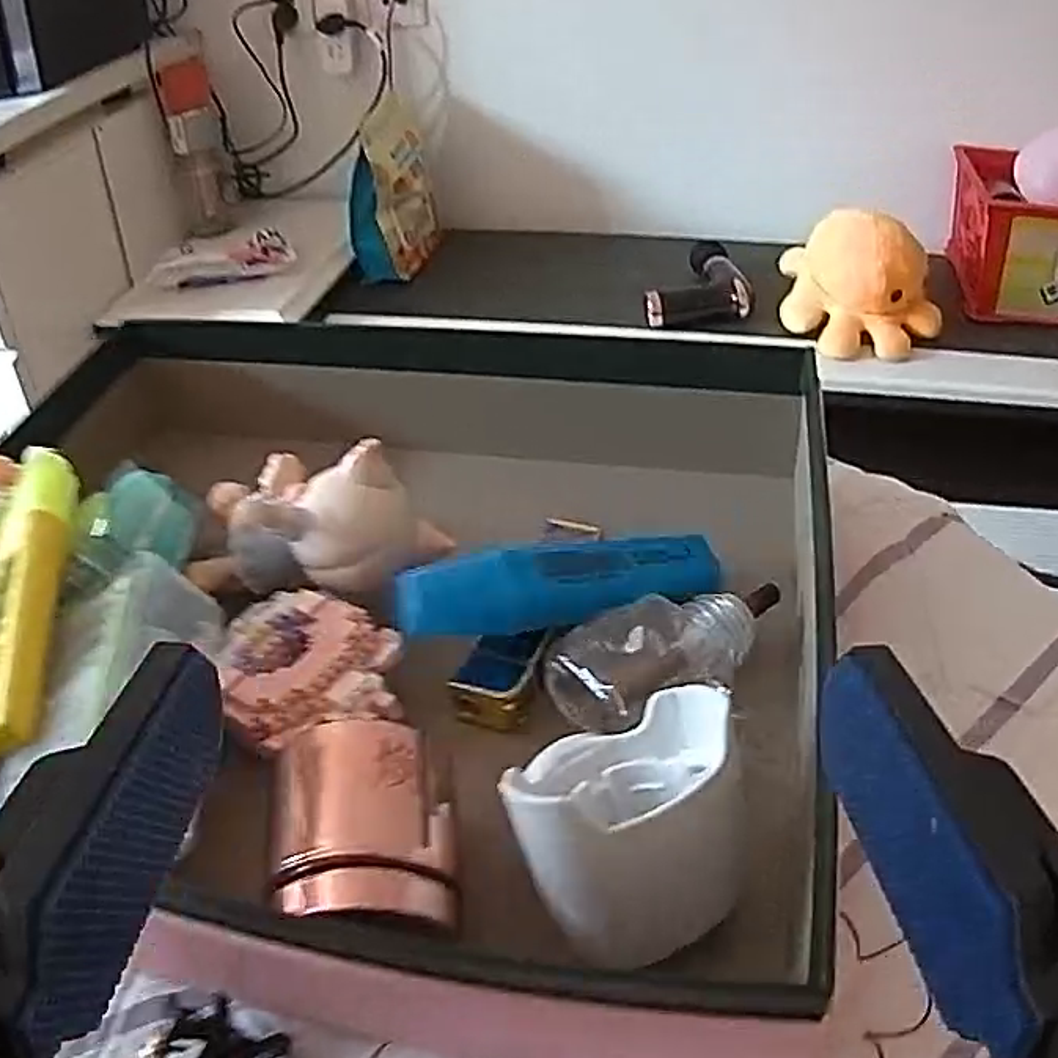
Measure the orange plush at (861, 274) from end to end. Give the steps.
Real span ≈ 16.4 cm
Edges: (861, 209), (861, 356)
Apparent span = 356 - 209 = 147 px
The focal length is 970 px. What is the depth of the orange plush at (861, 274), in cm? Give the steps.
Distance = focal length · real span / apparent span = 970 · 16.4 / 147 = 108.2 cm
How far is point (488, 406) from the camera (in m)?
0.365
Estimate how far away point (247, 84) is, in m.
1.338
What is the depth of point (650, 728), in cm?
21.1
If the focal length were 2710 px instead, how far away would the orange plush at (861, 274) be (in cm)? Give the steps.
Distance = focal length · real span / apparent span = 2710 · 16.4 / 147 = 302.3 cm
